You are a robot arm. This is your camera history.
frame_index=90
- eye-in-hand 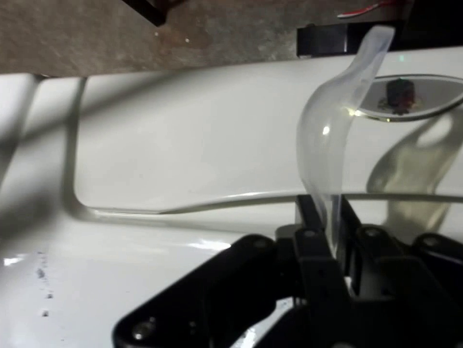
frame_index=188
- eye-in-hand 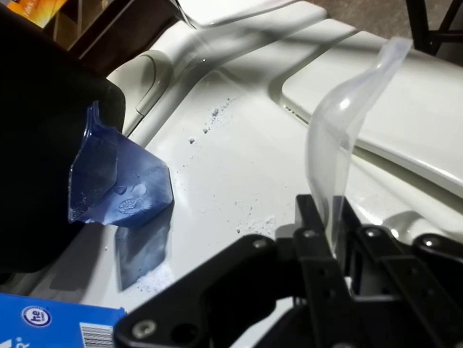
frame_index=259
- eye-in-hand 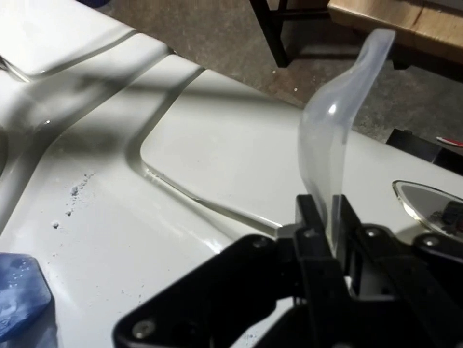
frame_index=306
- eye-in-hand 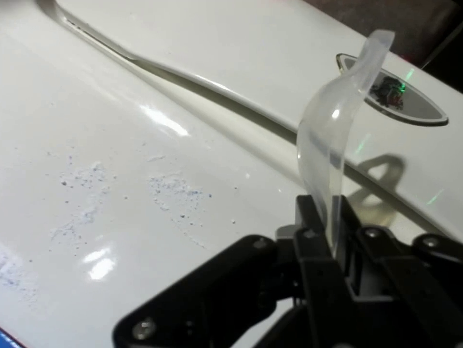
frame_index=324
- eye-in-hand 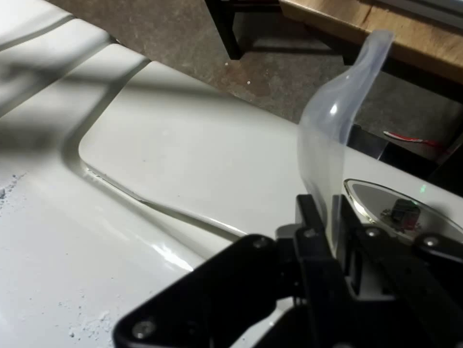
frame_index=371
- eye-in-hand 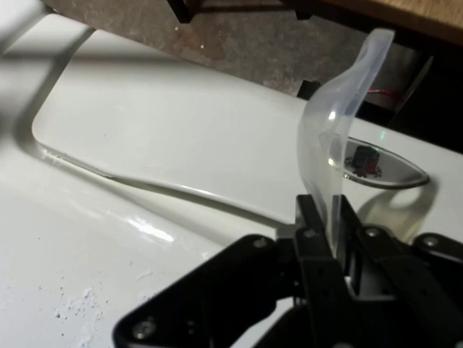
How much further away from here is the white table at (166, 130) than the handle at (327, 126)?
roughly 123 millimetres
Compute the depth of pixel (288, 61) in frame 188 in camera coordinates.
roughly 349 millimetres
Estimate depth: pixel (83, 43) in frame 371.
roughly 345 millimetres
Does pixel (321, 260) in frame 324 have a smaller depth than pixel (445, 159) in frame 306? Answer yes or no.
yes
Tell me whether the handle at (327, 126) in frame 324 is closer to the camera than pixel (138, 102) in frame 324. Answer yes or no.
yes
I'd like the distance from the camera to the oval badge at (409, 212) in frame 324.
roughly 243 millimetres
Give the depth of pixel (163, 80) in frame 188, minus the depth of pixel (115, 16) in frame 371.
-932 millimetres
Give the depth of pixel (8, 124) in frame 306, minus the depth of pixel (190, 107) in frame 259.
-76 millimetres
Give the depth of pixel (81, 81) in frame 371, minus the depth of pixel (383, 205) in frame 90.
86 millimetres
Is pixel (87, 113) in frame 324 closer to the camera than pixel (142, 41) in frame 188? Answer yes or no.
yes
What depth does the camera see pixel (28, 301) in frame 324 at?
roughly 277 millimetres
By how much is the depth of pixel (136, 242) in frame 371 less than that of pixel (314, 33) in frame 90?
732 millimetres
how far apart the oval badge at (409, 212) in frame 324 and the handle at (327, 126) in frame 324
roughly 121 millimetres
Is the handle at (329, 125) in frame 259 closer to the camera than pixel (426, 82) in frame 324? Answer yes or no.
yes
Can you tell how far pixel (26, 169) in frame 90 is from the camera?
roughly 335 millimetres
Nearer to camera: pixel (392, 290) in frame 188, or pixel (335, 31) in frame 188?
pixel (392, 290) in frame 188
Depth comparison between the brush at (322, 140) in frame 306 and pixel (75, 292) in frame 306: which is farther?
pixel (75, 292) in frame 306
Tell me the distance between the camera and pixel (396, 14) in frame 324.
roughly 339 millimetres
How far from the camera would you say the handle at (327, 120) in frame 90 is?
roughly 178 millimetres
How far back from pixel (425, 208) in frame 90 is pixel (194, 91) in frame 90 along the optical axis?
roughly 77 millimetres
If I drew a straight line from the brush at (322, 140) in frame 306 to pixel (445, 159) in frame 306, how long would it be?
roughly 132 millimetres
